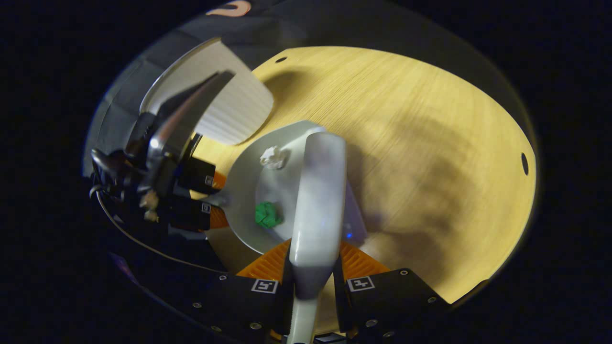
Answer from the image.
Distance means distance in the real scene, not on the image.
distance the point at (403, 224) to the point at (374, 237):
44 millimetres.
real distance the point at (281, 238) to the point at (237, 111):
277 millimetres.
the point at (281, 238) z distance from camera:
217 millimetres.
the point at (403, 224) depth:
166 millimetres.
